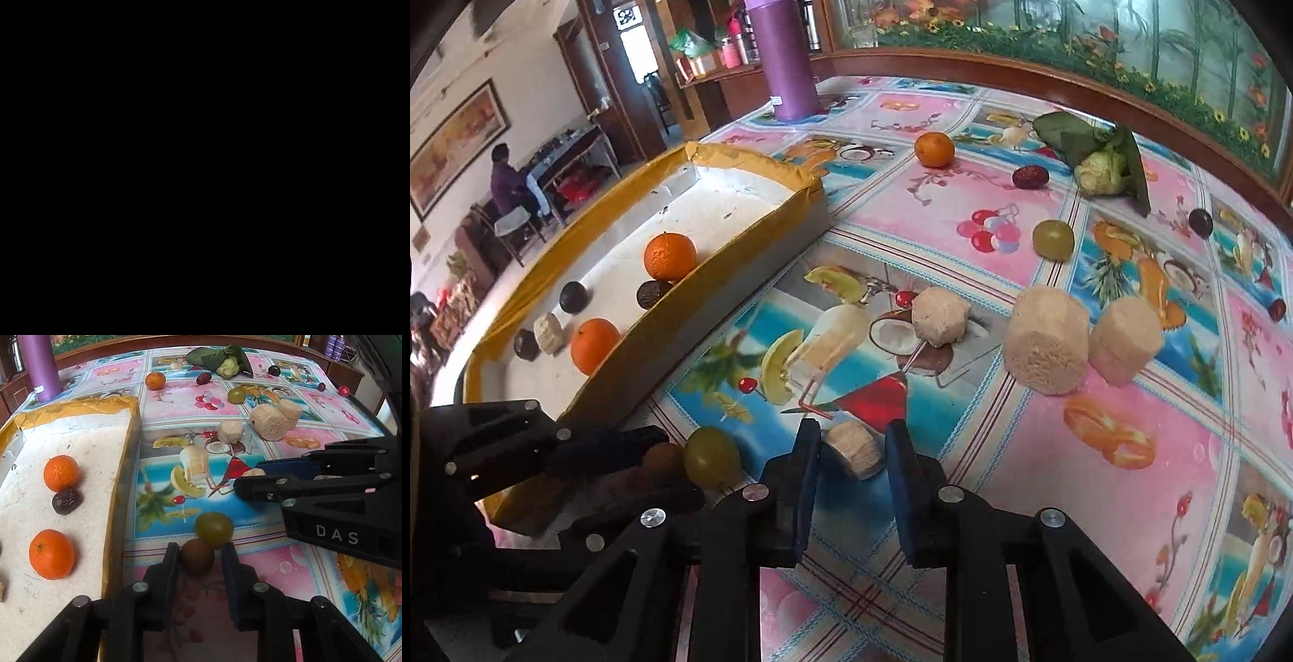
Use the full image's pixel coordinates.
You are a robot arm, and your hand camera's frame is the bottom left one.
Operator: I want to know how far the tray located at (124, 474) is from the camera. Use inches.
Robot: About 5.3 in from the camera.
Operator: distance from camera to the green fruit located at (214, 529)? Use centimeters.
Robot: 12.2 cm from the camera.
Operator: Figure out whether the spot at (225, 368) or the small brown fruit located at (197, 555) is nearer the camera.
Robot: Going with the small brown fruit located at (197, 555).
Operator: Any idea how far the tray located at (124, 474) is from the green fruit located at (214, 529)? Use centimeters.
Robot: Straight line: 7.3 cm.
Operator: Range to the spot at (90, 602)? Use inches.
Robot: The camera is 2.5 in from the spot at (90, 602).
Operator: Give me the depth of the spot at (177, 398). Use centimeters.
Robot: 25.8 cm, roughly.
